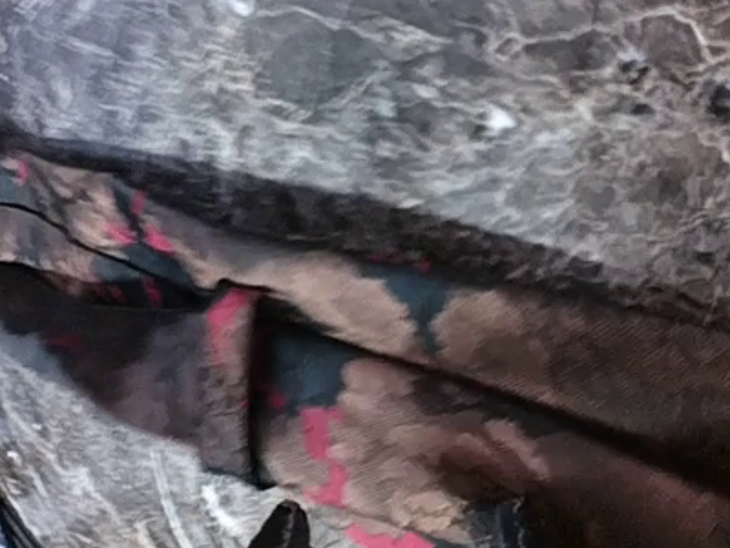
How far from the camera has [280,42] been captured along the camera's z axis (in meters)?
0.119

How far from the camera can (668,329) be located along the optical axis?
0.261 ft

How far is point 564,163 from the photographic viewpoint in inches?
3.41

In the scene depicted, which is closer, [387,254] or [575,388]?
[575,388]

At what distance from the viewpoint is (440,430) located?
100 mm

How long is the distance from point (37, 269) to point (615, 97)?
0.669 ft

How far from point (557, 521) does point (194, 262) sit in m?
0.093

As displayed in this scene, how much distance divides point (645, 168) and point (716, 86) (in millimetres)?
15

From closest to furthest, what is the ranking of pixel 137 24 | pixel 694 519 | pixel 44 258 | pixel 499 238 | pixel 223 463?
pixel 694 519, pixel 499 238, pixel 223 463, pixel 137 24, pixel 44 258

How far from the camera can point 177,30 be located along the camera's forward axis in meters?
0.141

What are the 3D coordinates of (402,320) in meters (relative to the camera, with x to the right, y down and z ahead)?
(0.006, 0.008, 0.102)

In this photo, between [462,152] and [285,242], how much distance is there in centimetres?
4.2

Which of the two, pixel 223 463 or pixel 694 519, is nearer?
pixel 694 519

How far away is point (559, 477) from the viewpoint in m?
0.087

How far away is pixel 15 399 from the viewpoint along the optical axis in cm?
32.6

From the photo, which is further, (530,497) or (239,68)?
(239,68)

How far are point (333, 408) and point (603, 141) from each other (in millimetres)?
65

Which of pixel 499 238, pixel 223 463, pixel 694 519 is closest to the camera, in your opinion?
pixel 694 519

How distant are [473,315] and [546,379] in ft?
0.049

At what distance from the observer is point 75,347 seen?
0.585 feet

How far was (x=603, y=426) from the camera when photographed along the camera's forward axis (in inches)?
3.35

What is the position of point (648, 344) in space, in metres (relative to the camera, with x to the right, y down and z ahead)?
(0.039, 0.010, 0.080)

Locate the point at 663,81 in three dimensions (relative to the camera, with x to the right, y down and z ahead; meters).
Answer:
(0.040, -0.025, 0.074)
